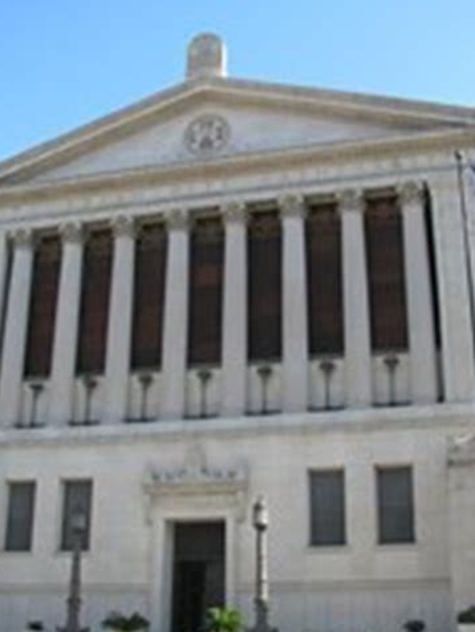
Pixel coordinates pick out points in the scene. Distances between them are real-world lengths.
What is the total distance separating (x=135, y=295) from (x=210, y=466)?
6.82 metres

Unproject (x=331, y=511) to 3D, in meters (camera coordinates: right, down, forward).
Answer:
(2.77, 5.79, 28.63)

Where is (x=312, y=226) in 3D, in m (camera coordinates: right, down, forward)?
(2.51, -3.00, 32.31)

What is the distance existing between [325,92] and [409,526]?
1476 cm

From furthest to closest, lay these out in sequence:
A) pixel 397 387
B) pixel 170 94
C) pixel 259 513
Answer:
pixel 170 94 → pixel 397 387 → pixel 259 513

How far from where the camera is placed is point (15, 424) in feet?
106

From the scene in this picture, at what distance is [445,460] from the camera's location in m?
27.7

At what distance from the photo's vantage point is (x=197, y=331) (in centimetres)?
3197

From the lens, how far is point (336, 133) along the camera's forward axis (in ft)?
108

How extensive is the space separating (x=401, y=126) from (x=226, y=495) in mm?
13472

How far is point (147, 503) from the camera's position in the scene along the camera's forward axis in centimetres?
2987

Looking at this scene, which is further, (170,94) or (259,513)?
(170,94)

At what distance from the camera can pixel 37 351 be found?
33526 mm

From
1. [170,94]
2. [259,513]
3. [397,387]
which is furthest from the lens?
[170,94]

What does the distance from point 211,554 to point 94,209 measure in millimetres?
12733

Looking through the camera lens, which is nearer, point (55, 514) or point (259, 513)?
point (259, 513)

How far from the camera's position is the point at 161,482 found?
97.7 ft

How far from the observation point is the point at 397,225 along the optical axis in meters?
31.5

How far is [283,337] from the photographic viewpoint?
101 ft

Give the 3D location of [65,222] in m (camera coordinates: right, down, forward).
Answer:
(-6.14, -3.34, 34.58)

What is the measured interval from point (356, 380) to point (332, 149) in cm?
799

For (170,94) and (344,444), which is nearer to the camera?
(344,444)

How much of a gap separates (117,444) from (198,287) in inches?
231
